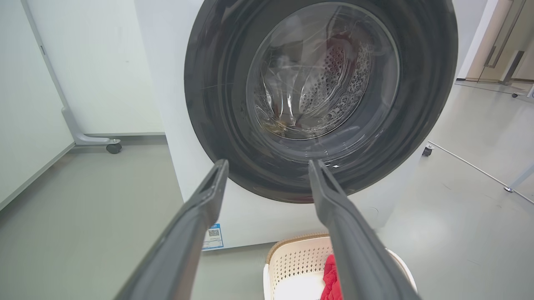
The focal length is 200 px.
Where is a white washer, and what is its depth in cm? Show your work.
Position in the image: (318, 77)
Edges: (164, 123), (433, 123)
Size in the image = 433 - 164 = 269 px
Real size ≈ 56.6 cm
Depth = focal length · real size / size in the image = 200 · 56.6 / 269 = 42.1 cm
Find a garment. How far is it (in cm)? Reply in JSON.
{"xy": [328, 275], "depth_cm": 52.3}
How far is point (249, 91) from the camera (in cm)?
37.7
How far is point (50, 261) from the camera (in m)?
0.566
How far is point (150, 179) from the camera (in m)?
0.910
